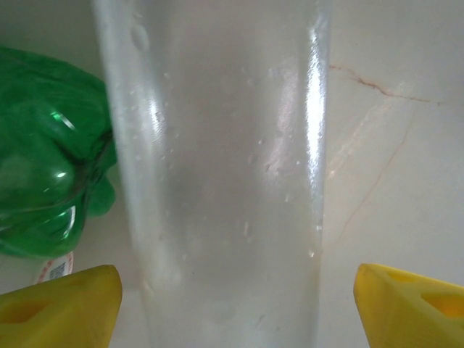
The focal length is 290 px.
**left or right to line up w/ the green bottle seen at (56, 145)?**
left

**vertical offset of the green bottle seen at (56, 145) from the tool axis in the gripper's frame? Give it in centimetres. Use signs: + is up.**
+4.6

